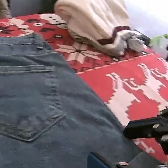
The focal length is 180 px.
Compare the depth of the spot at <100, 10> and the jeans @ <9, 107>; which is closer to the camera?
Of the jeans @ <9, 107> and the spot at <100, 10>, the one nearer the lens is the jeans @ <9, 107>.

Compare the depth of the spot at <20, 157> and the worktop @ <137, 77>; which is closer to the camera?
Of the worktop @ <137, 77> and the spot at <20, 157>, the one nearer the lens is the spot at <20, 157>.

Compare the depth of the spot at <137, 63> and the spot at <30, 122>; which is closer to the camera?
Of the spot at <30, 122> and the spot at <137, 63>, the one nearer the lens is the spot at <30, 122>.

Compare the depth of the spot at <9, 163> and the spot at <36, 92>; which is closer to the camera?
Of the spot at <36, 92> and the spot at <9, 163>, the one nearer the lens is the spot at <9, 163>.

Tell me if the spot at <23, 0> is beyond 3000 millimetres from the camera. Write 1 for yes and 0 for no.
0

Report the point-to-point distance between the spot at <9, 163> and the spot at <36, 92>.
Taking depth into account, the spot at <9, 163> and the spot at <36, 92> are 104 millimetres apart.

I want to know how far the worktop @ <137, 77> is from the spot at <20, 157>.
Straight-line distance, the worktop @ <137, 77> to the spot at <20, 157>: 282 millimetres.

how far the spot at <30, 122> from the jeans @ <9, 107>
As the crow flies, the spot at <30, 122> to the jeans @ <9, 107> is 33 millimetres.

